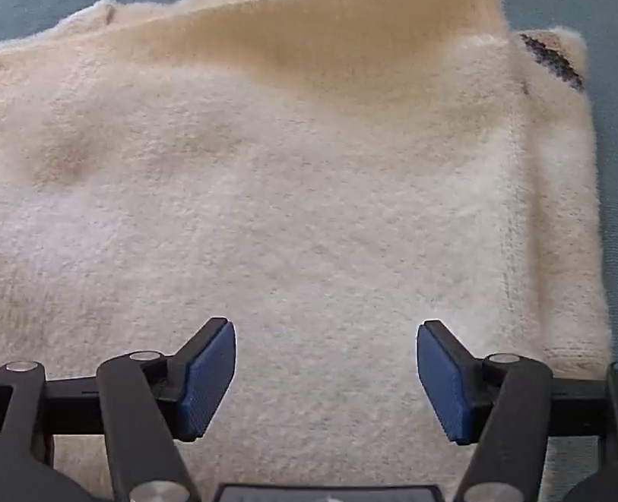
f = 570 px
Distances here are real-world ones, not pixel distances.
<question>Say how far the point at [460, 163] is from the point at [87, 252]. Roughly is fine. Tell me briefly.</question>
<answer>I get 17 cm.</answer>
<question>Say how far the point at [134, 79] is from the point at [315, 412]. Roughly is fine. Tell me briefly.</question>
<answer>I get 20 cm.</answer>
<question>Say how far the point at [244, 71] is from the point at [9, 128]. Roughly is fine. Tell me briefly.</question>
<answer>I get 14 cm.</answer>
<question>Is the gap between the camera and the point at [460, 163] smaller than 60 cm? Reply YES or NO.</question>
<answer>YES</answer>
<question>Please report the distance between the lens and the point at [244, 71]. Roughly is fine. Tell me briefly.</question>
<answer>The point at [244, 71] sits about 28 cm away.</answer>
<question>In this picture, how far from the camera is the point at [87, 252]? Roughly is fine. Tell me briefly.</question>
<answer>It's roughly 25 cm from the lens.</answer>
